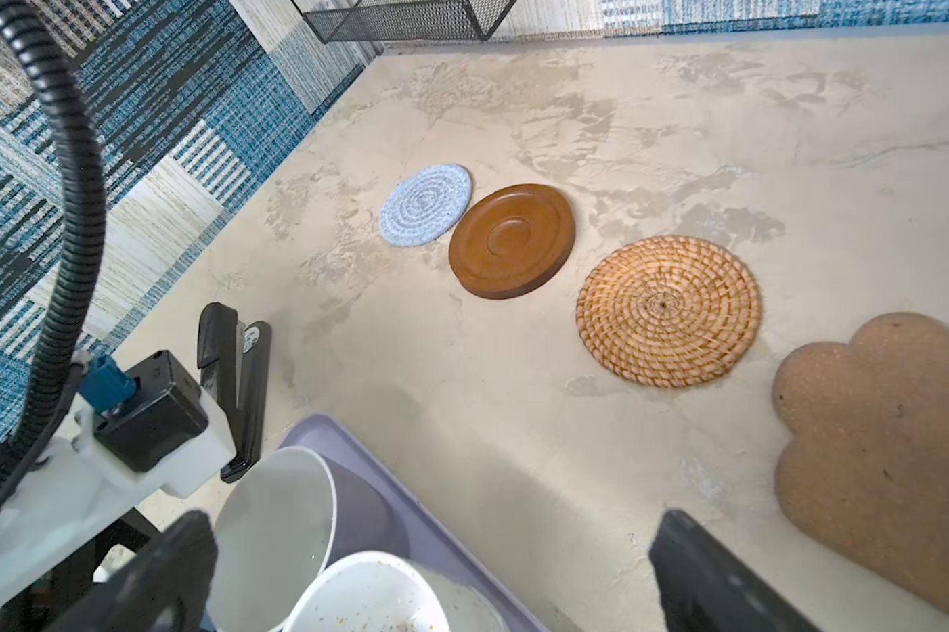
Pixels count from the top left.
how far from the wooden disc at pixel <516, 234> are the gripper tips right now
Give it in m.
0.317 m

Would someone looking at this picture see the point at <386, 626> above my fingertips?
no

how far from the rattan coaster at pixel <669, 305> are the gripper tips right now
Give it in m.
0.259 m

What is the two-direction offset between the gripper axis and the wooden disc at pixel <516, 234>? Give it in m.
right by 0.075 m, down by 0.055 m

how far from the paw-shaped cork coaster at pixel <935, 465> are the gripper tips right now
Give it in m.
0.250 m

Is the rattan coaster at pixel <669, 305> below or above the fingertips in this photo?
above

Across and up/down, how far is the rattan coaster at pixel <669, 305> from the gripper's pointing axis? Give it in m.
right by 0.157 m, down by 0.060 m

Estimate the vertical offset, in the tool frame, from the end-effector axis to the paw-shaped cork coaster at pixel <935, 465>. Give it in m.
down by 0.072 m

